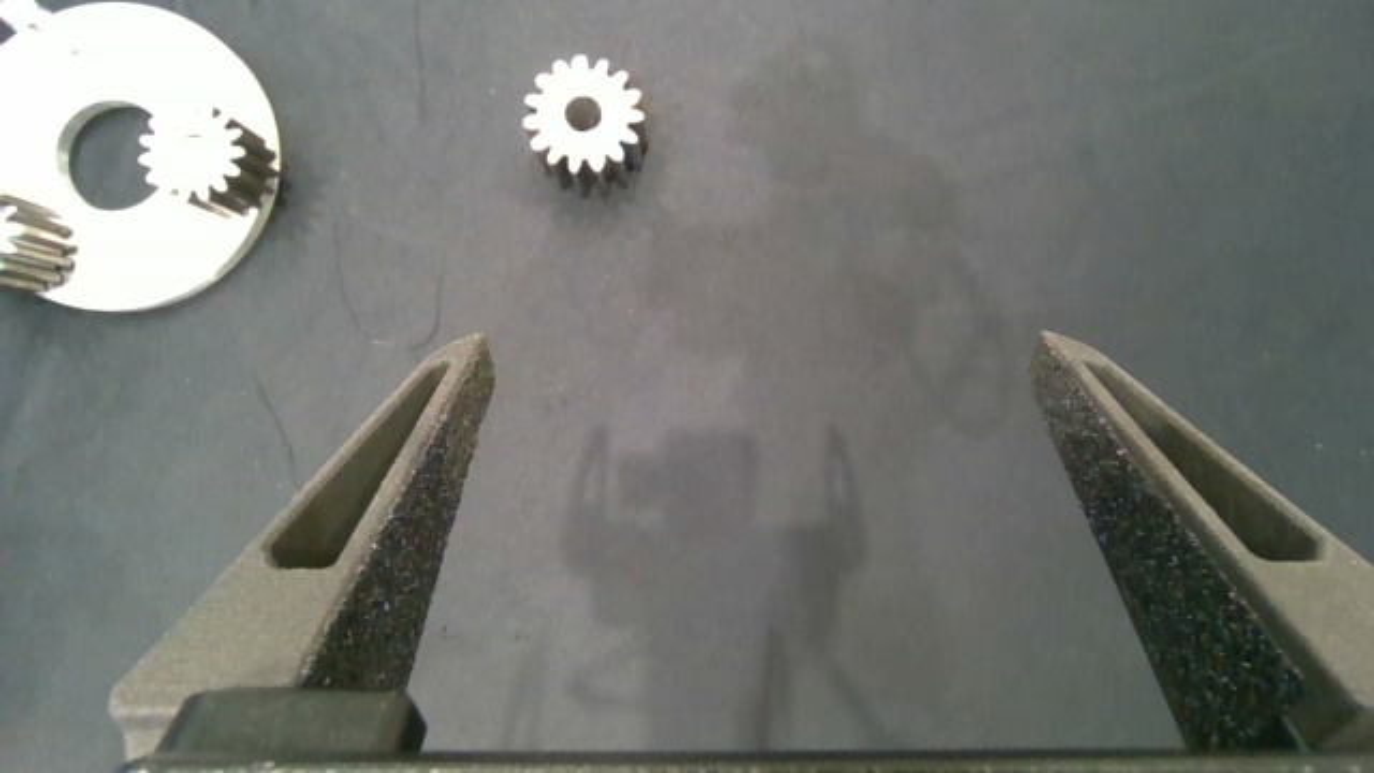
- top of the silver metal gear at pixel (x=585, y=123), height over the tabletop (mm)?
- 30 millimeters
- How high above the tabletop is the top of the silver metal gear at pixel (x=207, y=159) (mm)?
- 38 millimeters
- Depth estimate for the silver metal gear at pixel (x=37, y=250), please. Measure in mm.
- 288 millimeters
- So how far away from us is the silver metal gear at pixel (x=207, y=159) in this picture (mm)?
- 277 millimeters
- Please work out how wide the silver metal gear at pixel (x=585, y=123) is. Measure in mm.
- 48 millimeters
